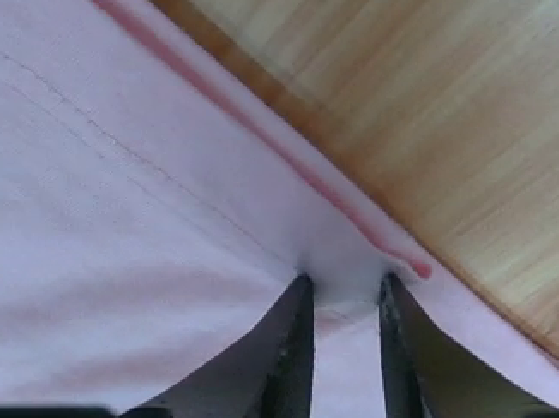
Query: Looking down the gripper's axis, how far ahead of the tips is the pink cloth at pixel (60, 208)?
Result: Counting only the direction the gripper points, the pink cloth at pixel (60, 208) is ahead of the jaw tips by 1.0 centimetres.
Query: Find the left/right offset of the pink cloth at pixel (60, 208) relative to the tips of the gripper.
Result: The side-to-side move that centers the gripper on the pink cloth at pixel (60, 208) is 6.1 centimetres left.
